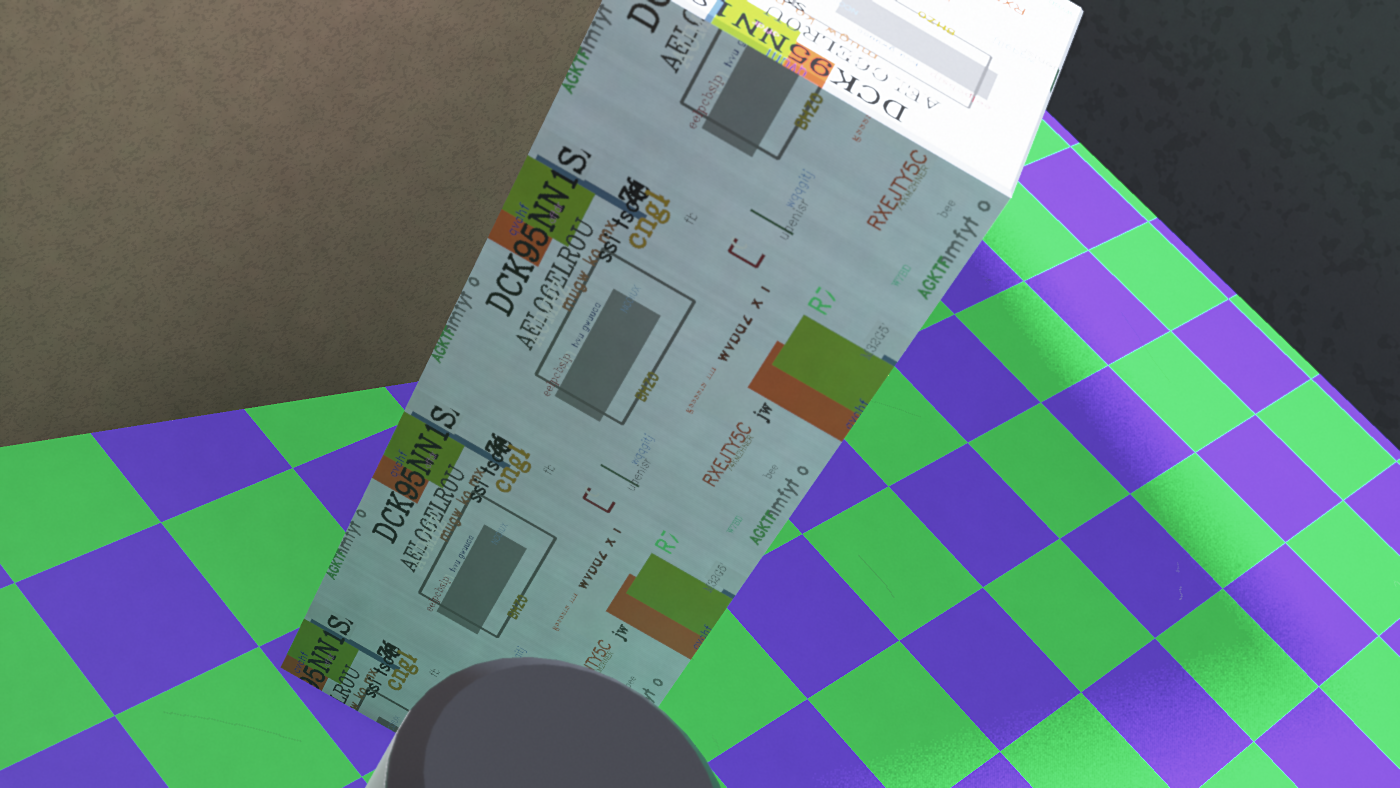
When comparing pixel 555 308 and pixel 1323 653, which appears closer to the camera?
pixel 555 308

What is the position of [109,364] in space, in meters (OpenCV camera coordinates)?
(-0.127, -0.006, 0.479)

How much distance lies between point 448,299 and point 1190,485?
9.45 inches

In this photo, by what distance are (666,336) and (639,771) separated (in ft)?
0.302

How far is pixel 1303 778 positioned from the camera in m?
0.582

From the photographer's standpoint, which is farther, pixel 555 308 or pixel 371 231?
pixel 371 231

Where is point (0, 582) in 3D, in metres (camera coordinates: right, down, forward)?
(-0.145, 0.039, 0.460)

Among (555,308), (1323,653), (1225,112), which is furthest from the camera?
(1225,112)

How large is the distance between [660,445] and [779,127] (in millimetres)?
73

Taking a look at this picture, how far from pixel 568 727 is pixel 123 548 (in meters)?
0.189

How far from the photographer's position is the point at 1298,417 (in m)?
0.691

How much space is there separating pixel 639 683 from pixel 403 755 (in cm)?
13.5

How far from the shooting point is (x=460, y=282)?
1.714 feet

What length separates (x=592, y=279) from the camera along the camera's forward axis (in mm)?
385

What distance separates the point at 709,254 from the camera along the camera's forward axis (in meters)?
0.374

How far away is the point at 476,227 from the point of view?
20.01 inches

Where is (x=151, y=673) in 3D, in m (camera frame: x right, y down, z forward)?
(-0.113, 0.058, 0.460)

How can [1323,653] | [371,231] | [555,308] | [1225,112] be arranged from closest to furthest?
[555,308] < [371,231] < [1323,653] < [1225,112]

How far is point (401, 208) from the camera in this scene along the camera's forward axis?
0.488 metres

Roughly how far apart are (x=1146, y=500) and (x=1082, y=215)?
12.2 cm

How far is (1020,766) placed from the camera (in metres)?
0.544

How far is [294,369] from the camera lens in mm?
516
